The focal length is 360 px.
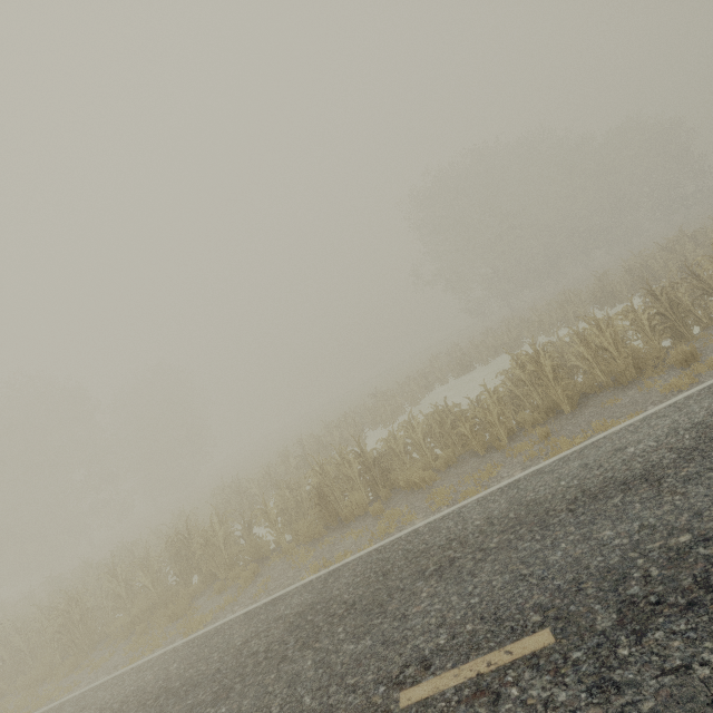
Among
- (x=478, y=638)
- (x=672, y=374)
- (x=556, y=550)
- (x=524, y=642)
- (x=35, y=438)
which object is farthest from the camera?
(x=35, y=438)

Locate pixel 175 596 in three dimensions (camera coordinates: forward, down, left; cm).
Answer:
(1103, 743, 560)

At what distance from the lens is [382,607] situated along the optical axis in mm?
5395

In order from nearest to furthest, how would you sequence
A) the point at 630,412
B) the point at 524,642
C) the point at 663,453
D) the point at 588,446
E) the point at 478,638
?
the point at 524,642 < the point at 478,638 < the point at 663,453 < the point at 588,446 < the point at 630,412

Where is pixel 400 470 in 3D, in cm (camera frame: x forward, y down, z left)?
(1054, 338, -130)

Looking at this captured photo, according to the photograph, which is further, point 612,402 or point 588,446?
point 612,402

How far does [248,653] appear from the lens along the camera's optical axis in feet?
20.1

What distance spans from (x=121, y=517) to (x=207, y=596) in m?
31.9

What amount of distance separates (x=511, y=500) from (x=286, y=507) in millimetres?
8387

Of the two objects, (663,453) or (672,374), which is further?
(672,374)

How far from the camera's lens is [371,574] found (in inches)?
255

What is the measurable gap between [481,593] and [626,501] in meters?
2.32

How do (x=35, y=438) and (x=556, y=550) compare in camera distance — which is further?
(x=35, y=438)

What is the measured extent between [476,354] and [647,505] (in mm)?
19090

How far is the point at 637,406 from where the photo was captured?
759 cm
